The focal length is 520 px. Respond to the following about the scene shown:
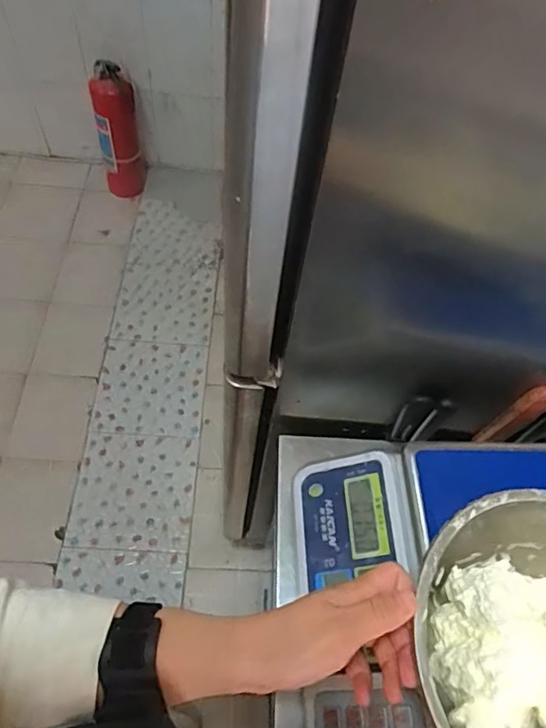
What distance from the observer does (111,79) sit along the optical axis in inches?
55.09

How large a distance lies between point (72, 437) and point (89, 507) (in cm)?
20.2

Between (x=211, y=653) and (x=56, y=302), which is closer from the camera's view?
(x=211, y=653)

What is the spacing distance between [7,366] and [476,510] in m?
1.388

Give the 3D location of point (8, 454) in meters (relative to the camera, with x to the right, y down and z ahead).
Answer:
(-0.670, 0.230, 1.321)

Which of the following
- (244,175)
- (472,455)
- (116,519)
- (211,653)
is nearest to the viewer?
(211,653)

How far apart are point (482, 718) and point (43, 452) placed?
123.4 cm

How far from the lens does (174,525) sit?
50.03 inches

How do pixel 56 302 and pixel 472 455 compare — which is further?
pixel 56 302

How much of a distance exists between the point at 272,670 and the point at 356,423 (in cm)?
34.6

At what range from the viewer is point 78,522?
125.2 centimetres

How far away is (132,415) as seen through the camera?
142.7cm

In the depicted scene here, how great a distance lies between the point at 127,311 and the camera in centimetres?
154.0

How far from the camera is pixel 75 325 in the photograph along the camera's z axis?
1.509 metres

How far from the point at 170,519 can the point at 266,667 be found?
102.4cm

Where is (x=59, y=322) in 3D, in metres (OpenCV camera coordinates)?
(-0.622, -0.121, 1.517)

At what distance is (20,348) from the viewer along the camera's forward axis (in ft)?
4.862

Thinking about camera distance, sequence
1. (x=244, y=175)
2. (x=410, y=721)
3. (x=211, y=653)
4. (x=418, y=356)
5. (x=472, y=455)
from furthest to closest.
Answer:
(x=418, y=356), (x=472, y=455), (x=410, y=721), (x=244, y=175), (x=211, y=653)

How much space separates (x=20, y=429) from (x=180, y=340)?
489 millimetres

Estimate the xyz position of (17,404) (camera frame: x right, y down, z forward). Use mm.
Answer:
(-678, 108, 1383)

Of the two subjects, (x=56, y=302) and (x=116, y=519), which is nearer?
(x=116, y=519)

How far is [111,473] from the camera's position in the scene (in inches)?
52.01

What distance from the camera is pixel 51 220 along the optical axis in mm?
1710
